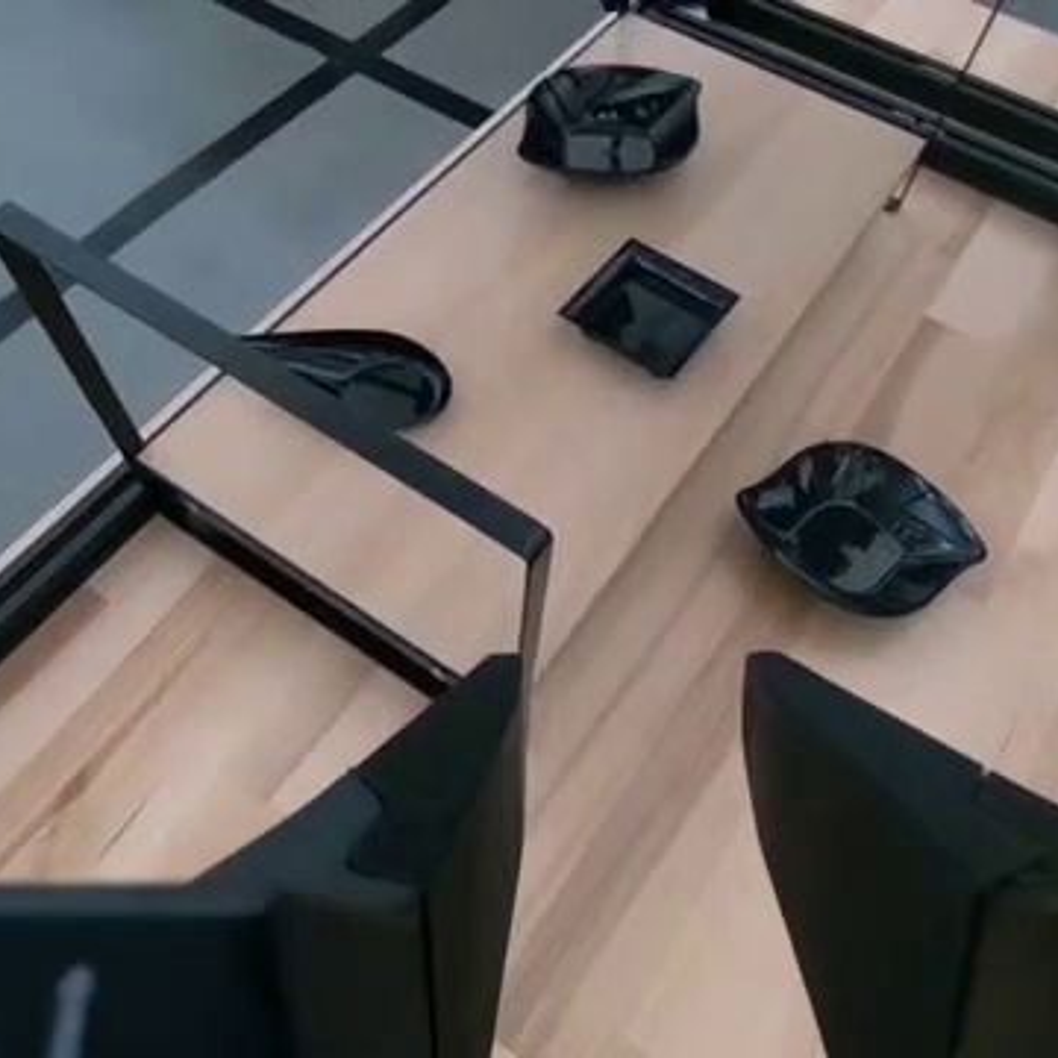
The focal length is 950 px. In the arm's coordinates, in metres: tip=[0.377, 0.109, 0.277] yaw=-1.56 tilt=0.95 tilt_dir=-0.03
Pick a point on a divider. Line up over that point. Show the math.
Divider: pixel (283, 383)
Going straight down, the gripper lands at: (539, 1032)
Offset right in the image ≈ -0.079 m
Offset up in the image ≈ 0.134 m
Image right, in the arm's axes = (cos(yaw), sin(yaw)) = (cos(-1.56), sin(-1.56)) = (0.011, -1.000)
Image up, in the arm's axes = (-sin(yaw), cos(yaw)) = (1.000, 0.011)
Move = offset right × image right + offset up × image up = -0.079 × (0.011, -1.000) + 0.134 × (1.000, 0.011) = (0.133, 0.080) m
Goal = tip + move = (0.377, 0.109) + (0.133, 0.080) = (0.510, 0.189) m
Distance to move = √(0.133² + 0.080²) = 0.155 m
Lined up before the move (within 0.02 m)? 0.155 ≥ 0.02, so no
